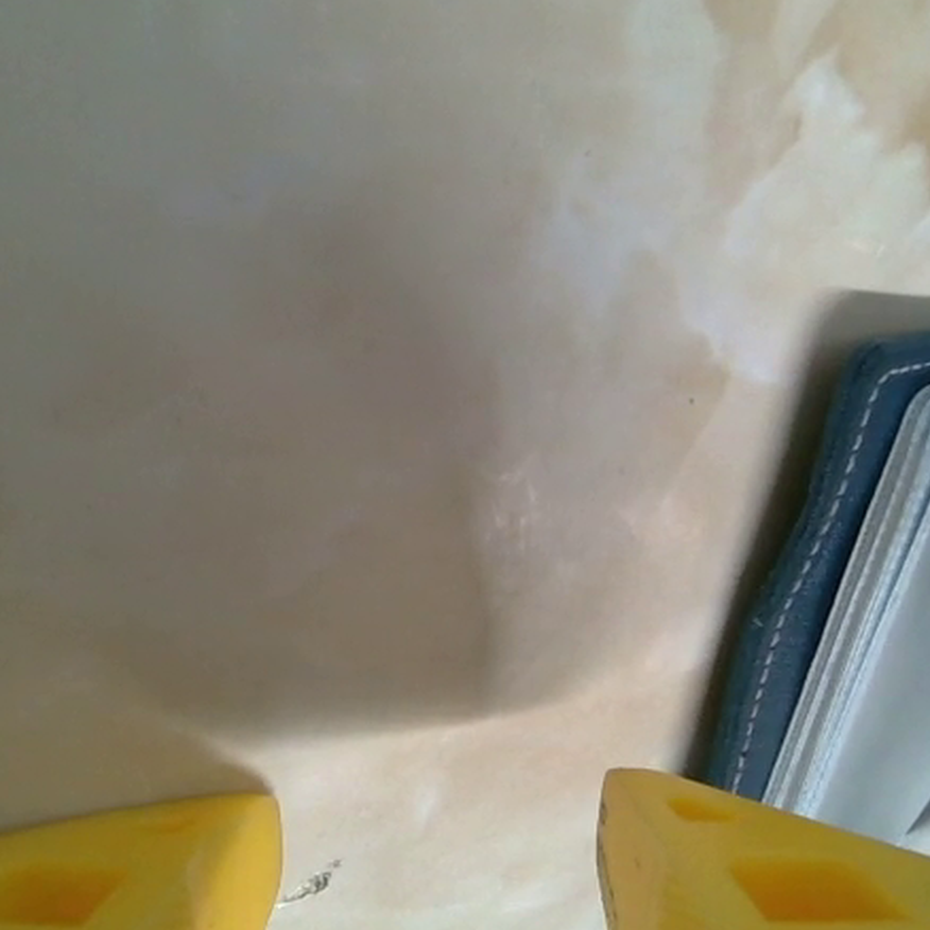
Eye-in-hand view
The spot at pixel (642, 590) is 0.0 cm above the floor.
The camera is 6.1 cm above the floor.
